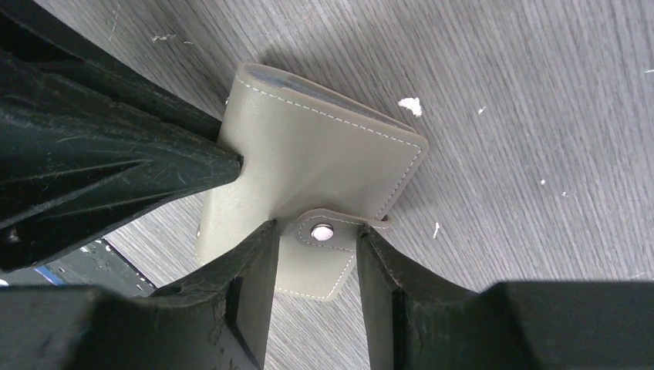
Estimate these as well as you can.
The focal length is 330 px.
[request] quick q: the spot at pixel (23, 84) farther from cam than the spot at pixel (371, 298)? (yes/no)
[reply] no
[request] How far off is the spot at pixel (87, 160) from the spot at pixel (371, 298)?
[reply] approx. 0.091 m
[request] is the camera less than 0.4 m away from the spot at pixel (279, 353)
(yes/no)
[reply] yes
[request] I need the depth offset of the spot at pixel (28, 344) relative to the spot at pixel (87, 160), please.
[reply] approx. -0.063 m
